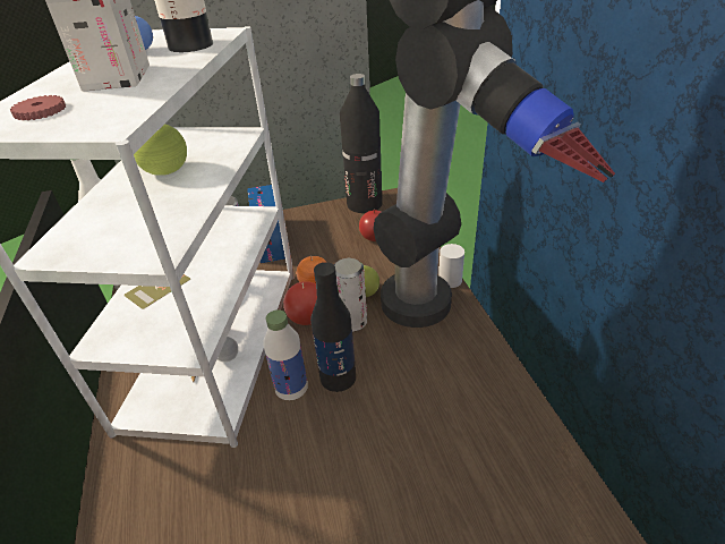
Is the can at (352,290) more distant from the camera than 82 inches?
=> No.
Is the bottle at (284,357) more distant from the camera than 60 inches?
=> No.
Is the cylinder at (452,264) more distant from the camera than 90 inches?
=> No.
Is point (281,273) more distant from the camera than 17 inches?
=> Yes.
Is point (692,508) more distant from the camera than 80 inches?
=> No.
Is point (222,364) more distant from the camera than 60 inches?
=> No.
